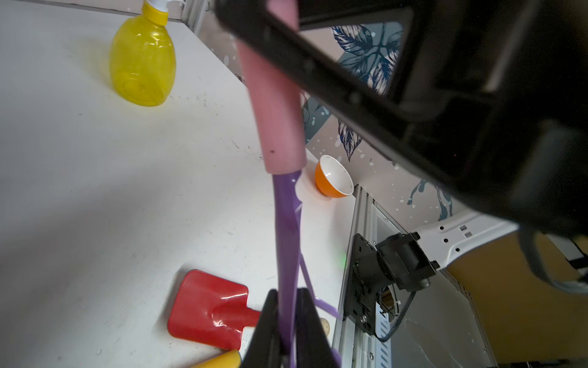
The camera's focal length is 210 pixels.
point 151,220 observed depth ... 26.7 centimeters.
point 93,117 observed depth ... 29.5 centimeters.
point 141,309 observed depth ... 21.6 centimeters.
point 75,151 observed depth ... 25.8 centimeters.
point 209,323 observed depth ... 23.7 centimeters.
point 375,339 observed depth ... 37.6 centimeters.
